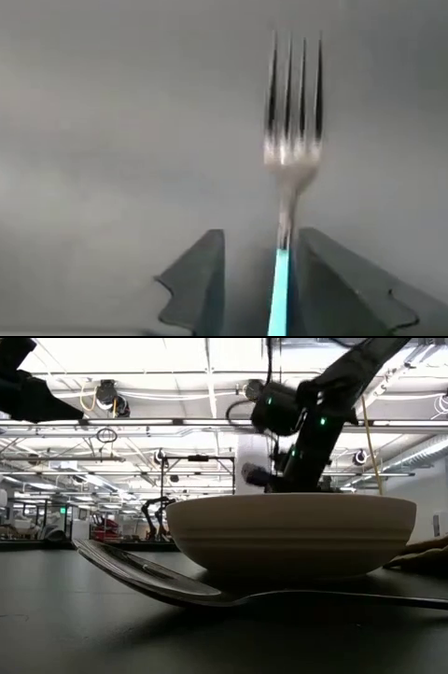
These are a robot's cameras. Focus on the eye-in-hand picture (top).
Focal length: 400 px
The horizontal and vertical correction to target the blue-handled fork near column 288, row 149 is 1.6 centimeters right and 1.0 centimeters up.
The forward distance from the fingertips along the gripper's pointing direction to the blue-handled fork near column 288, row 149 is 5.6 centimeters.
